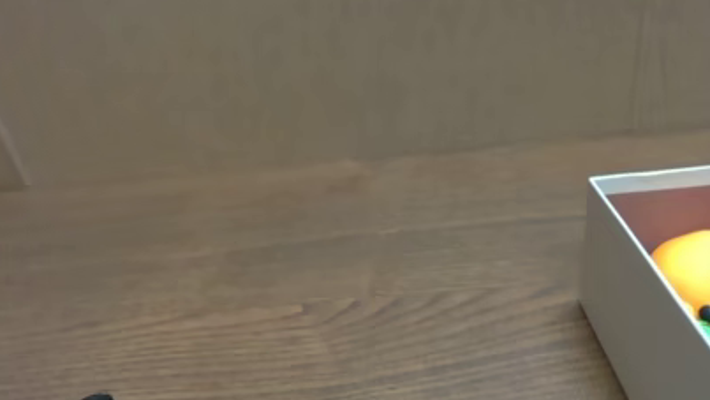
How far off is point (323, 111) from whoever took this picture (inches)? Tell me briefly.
Roughly 23.4 in from the viewpoint.
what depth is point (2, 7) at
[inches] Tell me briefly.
About 22.5 in.
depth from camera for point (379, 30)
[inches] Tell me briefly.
Looks like 21.7 in.
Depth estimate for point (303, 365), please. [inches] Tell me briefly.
Somewhere near 13.8 in.
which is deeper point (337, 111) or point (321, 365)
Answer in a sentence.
I think point (337, 111).
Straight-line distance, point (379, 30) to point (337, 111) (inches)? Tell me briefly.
~3.6 in
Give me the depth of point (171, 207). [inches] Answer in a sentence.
It's 22.7 in away.
